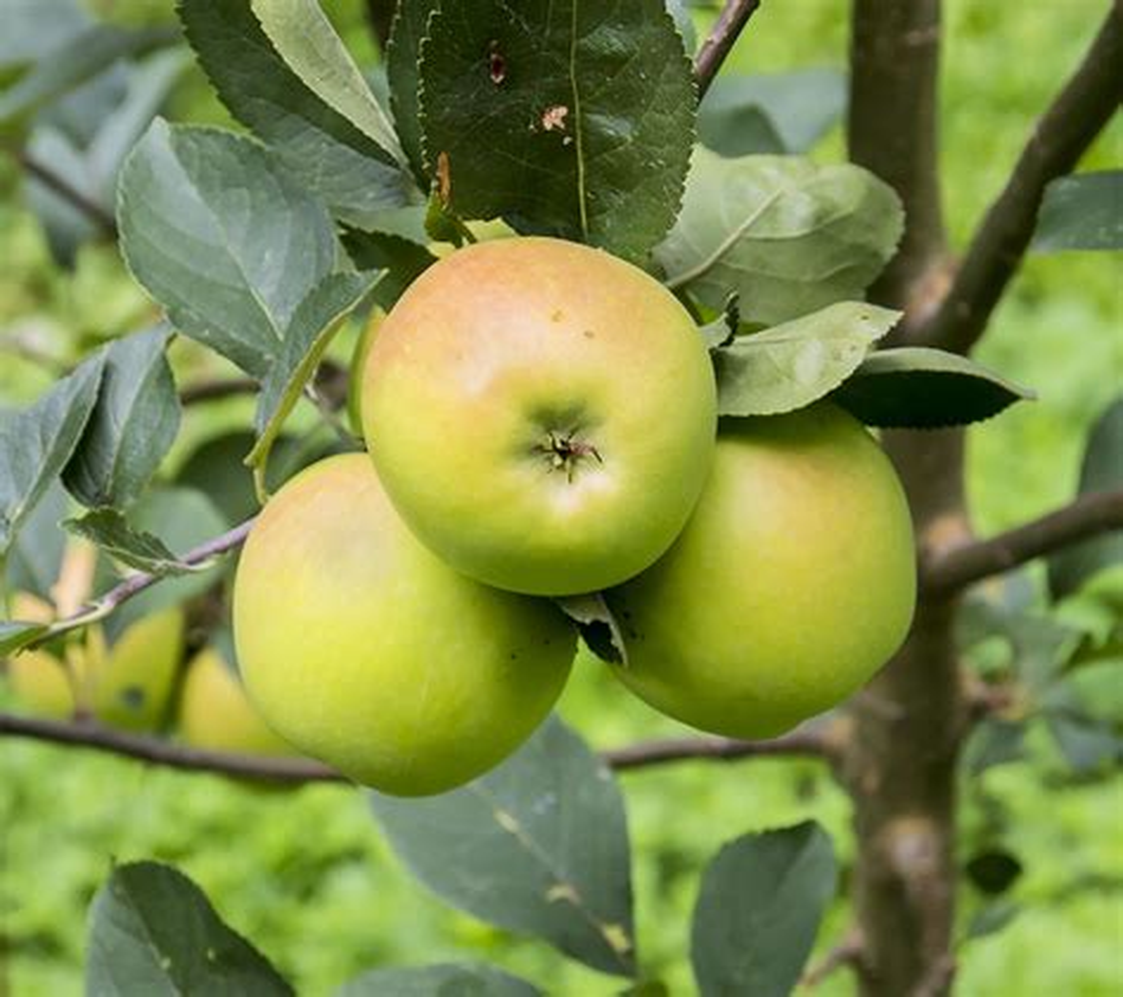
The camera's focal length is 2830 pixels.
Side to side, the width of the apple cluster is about fourteen centimetres.
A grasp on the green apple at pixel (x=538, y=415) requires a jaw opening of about seven centimetres.
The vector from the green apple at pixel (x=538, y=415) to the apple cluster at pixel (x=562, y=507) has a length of two centimetres.
